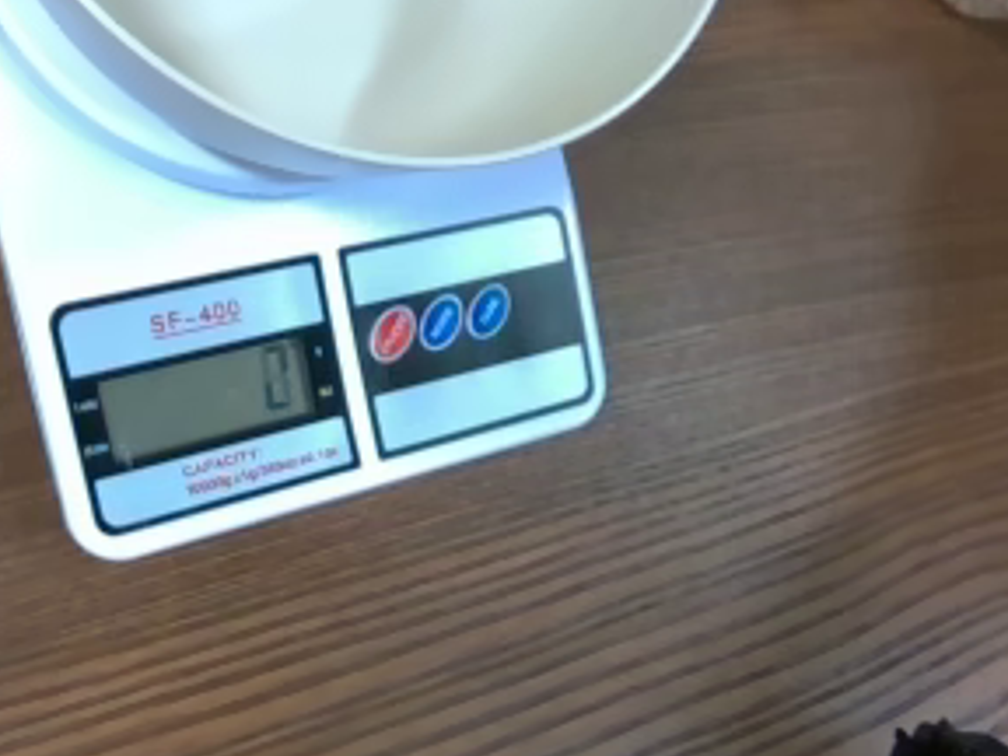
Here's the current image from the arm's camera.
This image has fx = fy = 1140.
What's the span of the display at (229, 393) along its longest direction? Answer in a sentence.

At full length, the display at (229, 393) measures close to 51 mm.

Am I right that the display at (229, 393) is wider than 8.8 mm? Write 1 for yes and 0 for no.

1

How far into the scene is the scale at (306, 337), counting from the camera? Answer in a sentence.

Measured from the camera, the scale at (306, 337) is 286 mm away.

